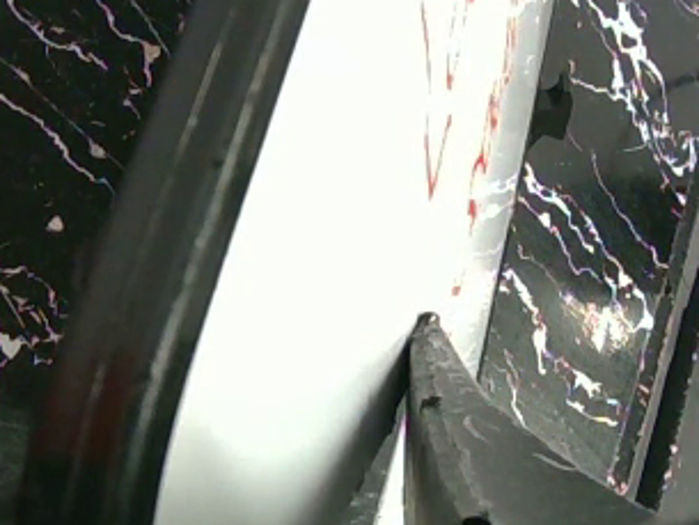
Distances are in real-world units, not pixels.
distance from the point at (166, 244) to the point at (321, 338) is roughly 3 cm
Seen from the camera, the point at (377, 67) lies at a depth of 10 cm.
Seen from the camera, the point at (108, 315) lies at a depth of 7 cm.
